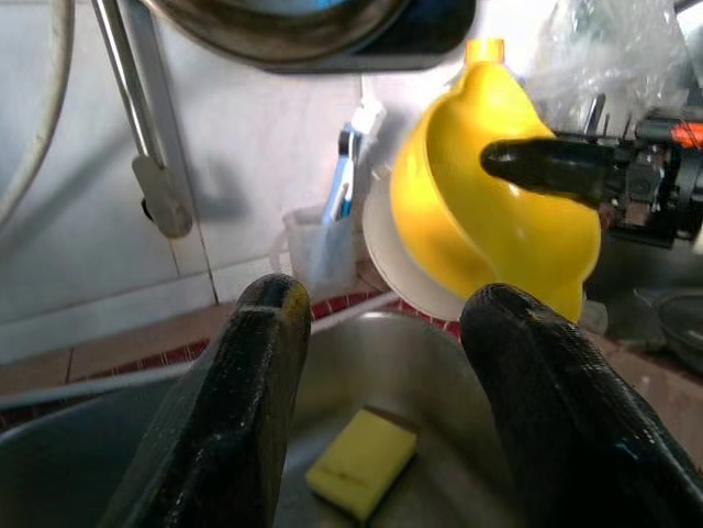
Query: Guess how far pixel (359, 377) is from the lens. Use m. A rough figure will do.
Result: 0.45 m
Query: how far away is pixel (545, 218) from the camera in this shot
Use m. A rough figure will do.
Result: 0.25 m
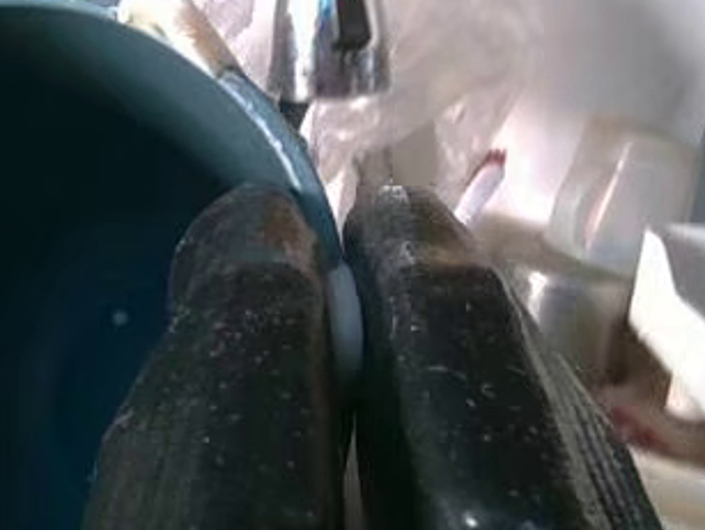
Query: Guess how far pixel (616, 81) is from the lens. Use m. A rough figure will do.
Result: 0.58 m
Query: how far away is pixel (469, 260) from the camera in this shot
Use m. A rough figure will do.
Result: 0.08 m
